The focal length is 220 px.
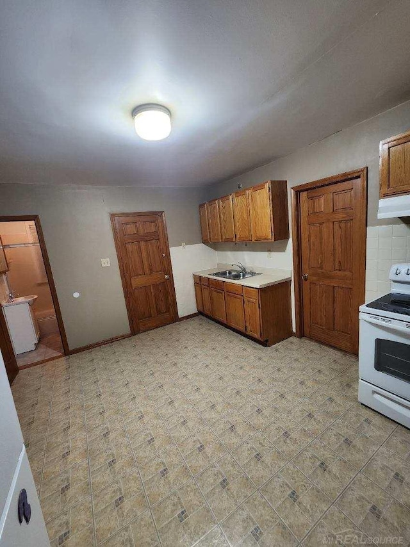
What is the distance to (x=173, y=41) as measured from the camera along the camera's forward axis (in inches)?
42.5

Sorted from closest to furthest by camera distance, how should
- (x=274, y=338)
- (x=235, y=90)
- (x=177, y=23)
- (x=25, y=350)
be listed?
(x=177, y=23) → (x=235, y=90) → (x=274, y=338) → (x=25, y=350)

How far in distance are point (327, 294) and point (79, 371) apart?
3.37m

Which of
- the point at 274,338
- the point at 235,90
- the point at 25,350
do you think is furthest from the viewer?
the point at 25,350

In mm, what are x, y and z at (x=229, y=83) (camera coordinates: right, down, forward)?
(157, -1206, 1423)

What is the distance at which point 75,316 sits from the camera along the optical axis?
3484 mm

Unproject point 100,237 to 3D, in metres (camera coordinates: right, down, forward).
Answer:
(-1.67, -0.57, 3.58)

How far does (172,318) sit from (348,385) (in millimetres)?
2948

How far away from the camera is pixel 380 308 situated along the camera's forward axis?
1773 mm

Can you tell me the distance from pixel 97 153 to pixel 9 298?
3.52 meters

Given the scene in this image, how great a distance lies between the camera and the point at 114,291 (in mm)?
3754

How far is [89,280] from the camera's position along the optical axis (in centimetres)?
355

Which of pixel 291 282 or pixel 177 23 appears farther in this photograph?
pixel 291 282

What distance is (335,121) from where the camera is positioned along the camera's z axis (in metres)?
2.07

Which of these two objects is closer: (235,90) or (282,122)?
(235,90)

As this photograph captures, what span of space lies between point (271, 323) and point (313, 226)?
1.37 meters

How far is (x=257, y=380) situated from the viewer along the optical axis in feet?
7.90

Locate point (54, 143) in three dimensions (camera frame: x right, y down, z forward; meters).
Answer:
(-1.32, -1.15, 1.97)

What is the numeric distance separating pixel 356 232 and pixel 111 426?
120 inches

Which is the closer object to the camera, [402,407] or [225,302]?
[402,407]

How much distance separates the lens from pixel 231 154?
270 centimetres

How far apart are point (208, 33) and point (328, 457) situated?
260cm

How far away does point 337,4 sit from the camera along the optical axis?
3.22 feet
